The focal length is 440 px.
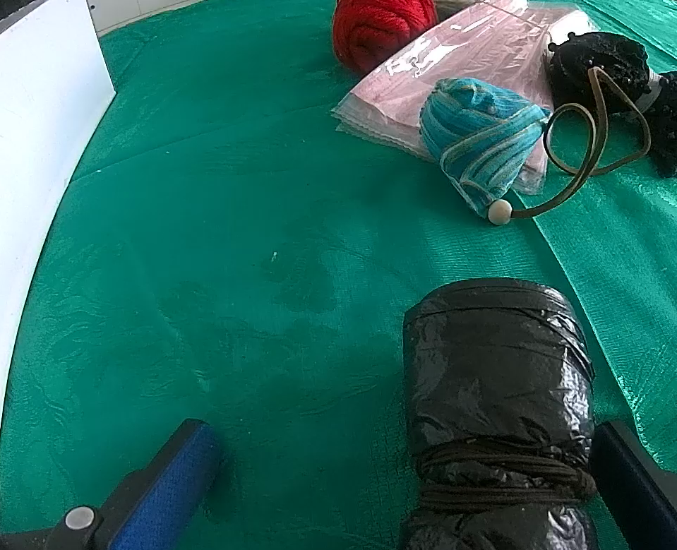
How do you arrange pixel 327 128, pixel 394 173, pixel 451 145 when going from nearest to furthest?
pixel 451 145 < pixel 394 173 < pixel 327 128

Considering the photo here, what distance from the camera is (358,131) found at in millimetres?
199

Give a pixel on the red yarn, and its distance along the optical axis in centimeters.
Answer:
[381, 15], 20.4 centimeters

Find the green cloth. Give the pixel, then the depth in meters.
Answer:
(226, 238), 0.164 meters

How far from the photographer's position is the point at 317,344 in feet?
0.426

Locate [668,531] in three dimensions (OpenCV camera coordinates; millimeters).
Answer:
(62, 50, 54)

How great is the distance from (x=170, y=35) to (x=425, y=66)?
0.965 ft

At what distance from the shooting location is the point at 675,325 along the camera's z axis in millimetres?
116

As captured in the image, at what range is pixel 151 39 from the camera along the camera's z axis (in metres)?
0.363

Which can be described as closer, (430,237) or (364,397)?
(364,397)

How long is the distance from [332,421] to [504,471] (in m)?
0.055

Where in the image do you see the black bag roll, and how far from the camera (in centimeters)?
(501, 492), 6.7 centimeters

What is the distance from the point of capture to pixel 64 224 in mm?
187

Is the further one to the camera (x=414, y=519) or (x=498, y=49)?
(x=498, y=49)

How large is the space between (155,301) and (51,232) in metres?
0.094

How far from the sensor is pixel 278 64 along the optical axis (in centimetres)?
26.5

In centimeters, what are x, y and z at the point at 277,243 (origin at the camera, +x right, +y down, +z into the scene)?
(-2.3, -1.1, 15.8)

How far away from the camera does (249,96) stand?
0.783 feet

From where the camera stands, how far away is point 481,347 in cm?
8.7

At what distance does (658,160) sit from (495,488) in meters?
0.188
